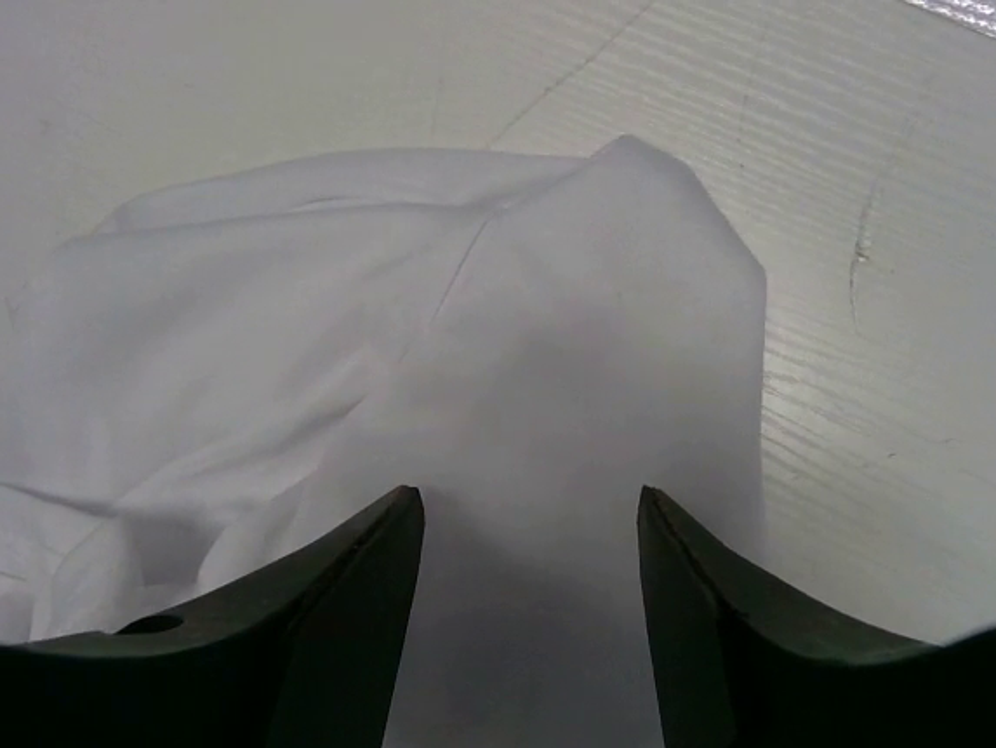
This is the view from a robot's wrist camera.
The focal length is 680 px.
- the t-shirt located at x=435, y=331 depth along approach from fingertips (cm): 5.3
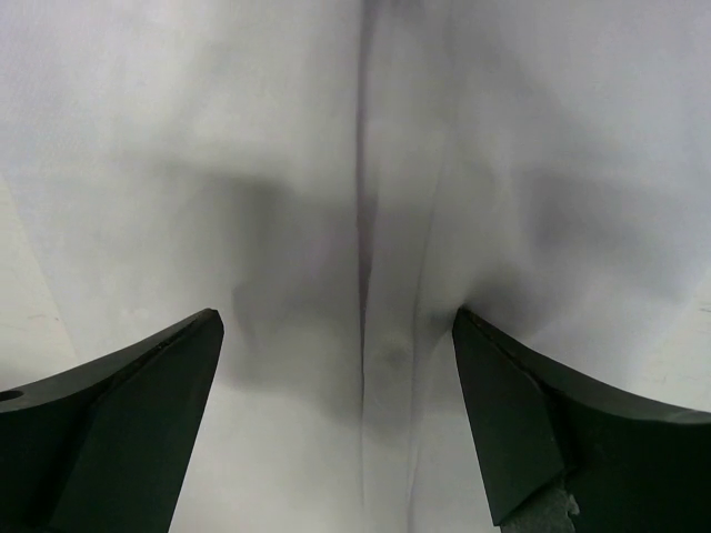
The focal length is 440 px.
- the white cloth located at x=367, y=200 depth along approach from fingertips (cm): 1.7
